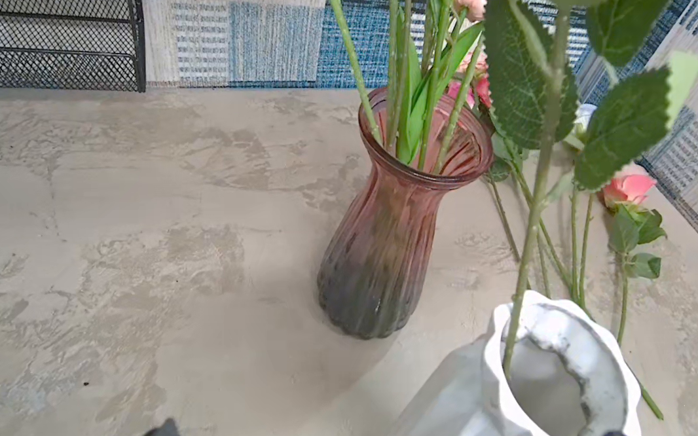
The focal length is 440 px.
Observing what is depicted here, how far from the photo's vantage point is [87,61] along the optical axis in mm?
547

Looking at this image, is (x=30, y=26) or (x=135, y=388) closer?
(x=135, y=388)

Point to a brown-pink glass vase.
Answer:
(391, 234)

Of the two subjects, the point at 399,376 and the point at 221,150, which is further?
the point at 221,150

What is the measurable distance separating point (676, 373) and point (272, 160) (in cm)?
53.5

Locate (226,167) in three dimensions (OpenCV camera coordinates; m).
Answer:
(-0.144, -0.057, 0.542)

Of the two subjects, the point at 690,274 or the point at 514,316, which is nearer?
the point at 514,316

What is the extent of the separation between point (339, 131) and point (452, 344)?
0.318m

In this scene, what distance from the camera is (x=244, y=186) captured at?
0.528 meters

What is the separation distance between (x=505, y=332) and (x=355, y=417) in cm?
24.2

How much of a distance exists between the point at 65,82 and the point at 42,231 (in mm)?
207

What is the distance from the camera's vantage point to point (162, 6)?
56.5cm

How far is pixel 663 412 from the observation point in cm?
44.3

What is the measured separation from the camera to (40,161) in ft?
1.635

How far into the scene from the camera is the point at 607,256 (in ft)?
1.874

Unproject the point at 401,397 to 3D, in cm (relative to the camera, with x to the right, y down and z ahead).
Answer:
(5.0, 15.5, 40.8)

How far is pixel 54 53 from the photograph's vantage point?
1.757 ft

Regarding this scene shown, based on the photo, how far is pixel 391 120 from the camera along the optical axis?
0.320 meters
